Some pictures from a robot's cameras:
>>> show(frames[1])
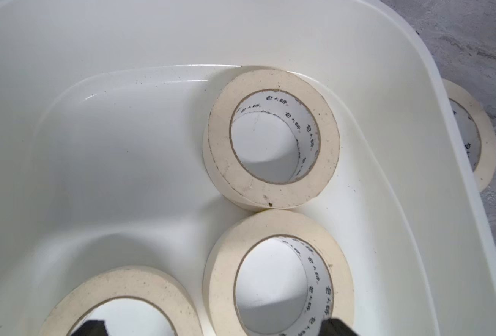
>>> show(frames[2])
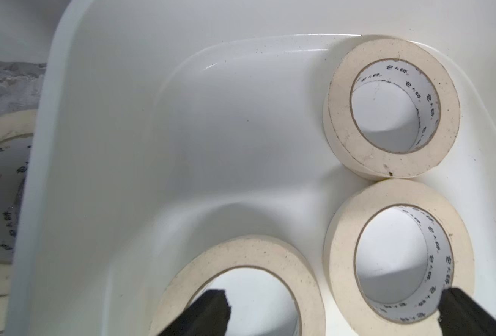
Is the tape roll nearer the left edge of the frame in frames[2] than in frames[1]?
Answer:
no
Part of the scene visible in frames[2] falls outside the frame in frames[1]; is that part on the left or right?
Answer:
left
